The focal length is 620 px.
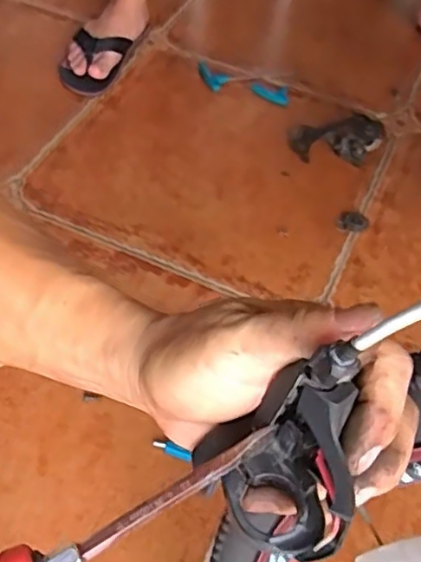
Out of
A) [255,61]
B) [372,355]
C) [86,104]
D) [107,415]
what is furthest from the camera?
[255,61]

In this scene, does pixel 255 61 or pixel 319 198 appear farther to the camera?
pixel 255 61

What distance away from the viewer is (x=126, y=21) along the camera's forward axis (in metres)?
1.080

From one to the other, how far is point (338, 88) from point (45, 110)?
0.537 m

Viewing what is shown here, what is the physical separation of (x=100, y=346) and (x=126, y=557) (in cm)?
41.4

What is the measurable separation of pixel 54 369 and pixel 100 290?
4.6cm

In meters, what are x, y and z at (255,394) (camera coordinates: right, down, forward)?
(0.017, 0.043, 0.234)

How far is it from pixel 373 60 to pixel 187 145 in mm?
475

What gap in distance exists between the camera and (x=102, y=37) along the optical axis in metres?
1.084

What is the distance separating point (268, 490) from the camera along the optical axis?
24.2 cm

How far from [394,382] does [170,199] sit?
755mm

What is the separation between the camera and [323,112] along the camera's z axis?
111.4 centimetres

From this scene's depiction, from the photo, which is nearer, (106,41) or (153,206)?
(153,206)

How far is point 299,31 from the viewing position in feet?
4.276

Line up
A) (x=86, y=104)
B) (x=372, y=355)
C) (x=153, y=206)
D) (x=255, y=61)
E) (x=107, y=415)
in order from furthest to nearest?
1. (x=255, y=61)
2. (x=86, y=104)
3. (x=153, y=206)
4. (x=107, y=415)
5. (x=372, y=355)

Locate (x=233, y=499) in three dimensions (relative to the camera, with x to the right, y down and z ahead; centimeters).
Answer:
(0.9, 8.2, 22.8)

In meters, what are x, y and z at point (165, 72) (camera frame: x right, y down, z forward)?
(-0.082, -0.372, 1.133)

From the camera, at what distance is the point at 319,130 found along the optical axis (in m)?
1.035

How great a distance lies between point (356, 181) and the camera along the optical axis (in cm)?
101.5

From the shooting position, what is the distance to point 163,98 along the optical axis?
108.8cm

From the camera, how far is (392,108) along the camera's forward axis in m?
1.135

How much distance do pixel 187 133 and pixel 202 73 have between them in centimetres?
15.3

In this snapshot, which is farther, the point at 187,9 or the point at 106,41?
the point at 187,9
